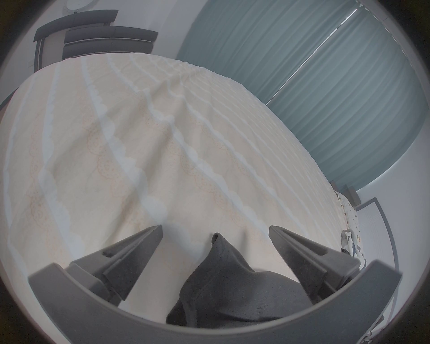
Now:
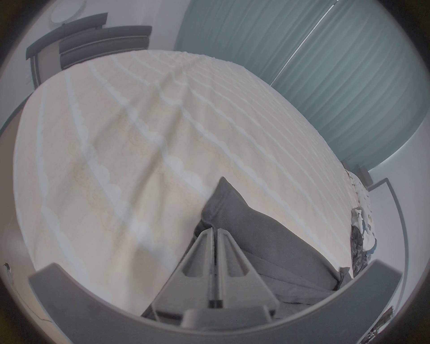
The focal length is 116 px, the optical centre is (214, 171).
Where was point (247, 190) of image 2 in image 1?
[246, 239]
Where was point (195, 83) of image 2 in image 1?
[192, 97]
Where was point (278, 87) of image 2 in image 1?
[273, 108]
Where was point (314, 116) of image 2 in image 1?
[306, 137]
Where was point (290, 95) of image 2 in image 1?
[284, 116]
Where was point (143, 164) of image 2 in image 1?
[112, 208]
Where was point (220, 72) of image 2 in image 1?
[219, 88]
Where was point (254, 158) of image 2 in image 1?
[254, 194]
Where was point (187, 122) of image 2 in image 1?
[177, 146]
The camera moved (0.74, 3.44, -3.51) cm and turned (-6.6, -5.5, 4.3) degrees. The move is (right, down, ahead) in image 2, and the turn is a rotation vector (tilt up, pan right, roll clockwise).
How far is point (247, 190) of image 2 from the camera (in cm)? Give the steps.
In image 1: (246, 239)
Lens distortion: too large to triangulate
Depth by eye ≈ 16.0 cm
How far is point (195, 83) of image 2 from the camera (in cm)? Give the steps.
In image 1: (192, 97)
Lens distortion: too large to triangulate
Depth by eye ≈ 25.9 cm
